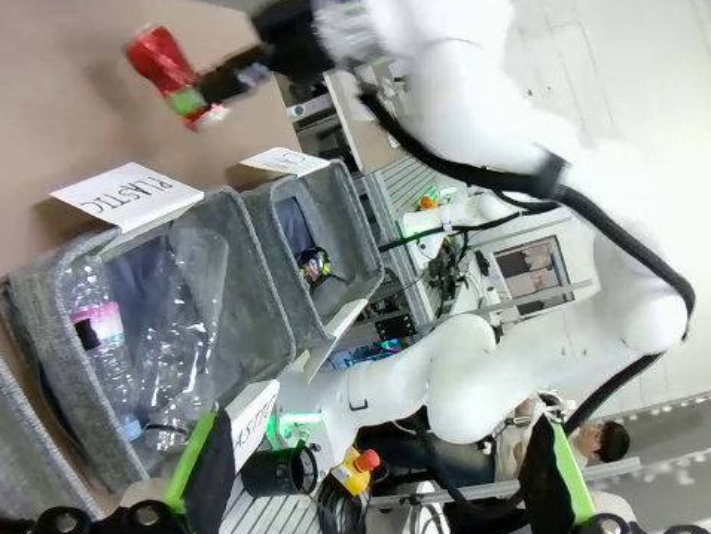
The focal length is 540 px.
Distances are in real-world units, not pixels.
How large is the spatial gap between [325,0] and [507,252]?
7.950 feet

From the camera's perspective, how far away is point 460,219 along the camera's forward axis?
7.058 ft

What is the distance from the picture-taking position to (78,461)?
1.385 ft

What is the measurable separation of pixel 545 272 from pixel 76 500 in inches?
105.52

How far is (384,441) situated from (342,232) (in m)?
1.66

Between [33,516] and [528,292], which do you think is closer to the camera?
[33,516]

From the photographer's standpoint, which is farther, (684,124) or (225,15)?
(684,124)

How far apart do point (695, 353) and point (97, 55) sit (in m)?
4.01

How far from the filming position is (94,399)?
14.41 inches

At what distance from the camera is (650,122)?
2.97 meters

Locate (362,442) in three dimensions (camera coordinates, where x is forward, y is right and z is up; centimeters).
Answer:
(239.7, 3.3, -80.7)

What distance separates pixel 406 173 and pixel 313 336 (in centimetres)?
170.4

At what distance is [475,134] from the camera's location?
0.46 metres

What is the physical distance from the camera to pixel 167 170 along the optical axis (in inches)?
25.41

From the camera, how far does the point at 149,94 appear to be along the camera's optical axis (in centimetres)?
64.4

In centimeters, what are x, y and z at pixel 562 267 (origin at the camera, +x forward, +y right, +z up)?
(268.8, 108.6, 0.9)

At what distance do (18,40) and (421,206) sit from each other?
6.012ft

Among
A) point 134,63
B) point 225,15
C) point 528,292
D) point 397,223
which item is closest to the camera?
point 134,63

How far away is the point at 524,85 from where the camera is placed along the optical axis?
312.5 centimetres

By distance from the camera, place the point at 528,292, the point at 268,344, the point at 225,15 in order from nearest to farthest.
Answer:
the point at 268,344 < the point at 225,15 < the point at 528,292

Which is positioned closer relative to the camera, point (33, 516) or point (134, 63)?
point (33, 516)

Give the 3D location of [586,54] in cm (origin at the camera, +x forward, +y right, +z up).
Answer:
(295.0, 142.4, 132.3)

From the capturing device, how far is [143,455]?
47.4cm
